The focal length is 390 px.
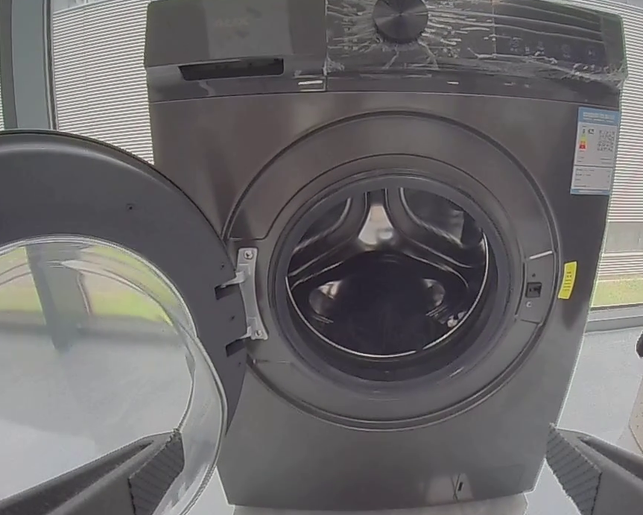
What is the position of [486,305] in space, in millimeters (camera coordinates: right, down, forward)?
(235, 71, 522)

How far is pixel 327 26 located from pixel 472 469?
2.342 feet

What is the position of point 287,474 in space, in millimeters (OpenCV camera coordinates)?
(-62, 374, 620)

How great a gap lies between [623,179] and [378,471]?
1154 millimetres

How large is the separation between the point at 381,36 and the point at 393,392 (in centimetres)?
47.5

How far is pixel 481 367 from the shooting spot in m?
0.531

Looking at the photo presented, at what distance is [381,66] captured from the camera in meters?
0.388

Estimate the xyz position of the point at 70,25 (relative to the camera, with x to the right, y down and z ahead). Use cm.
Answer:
(-81.0, -71.9, 99.1)

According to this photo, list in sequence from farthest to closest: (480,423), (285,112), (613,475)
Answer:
(480,423), (285,112), (613,475)

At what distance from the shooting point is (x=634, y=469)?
61mm

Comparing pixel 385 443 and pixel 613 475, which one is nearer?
pixel 613 475

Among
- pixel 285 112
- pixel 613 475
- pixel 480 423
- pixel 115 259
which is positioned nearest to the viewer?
pixel 613 475

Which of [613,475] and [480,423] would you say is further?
[480,423]

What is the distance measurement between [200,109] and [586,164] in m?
0.478

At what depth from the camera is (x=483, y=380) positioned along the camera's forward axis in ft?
1.766

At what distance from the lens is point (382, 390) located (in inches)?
21.76

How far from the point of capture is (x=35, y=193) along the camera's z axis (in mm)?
269

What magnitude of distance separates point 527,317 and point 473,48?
0.365 meters

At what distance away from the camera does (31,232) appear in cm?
27.4

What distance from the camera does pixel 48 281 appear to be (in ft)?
0.921

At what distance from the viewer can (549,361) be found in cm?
51.9

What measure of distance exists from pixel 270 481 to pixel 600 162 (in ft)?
2.355

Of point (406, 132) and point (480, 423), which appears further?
point (480, 423)
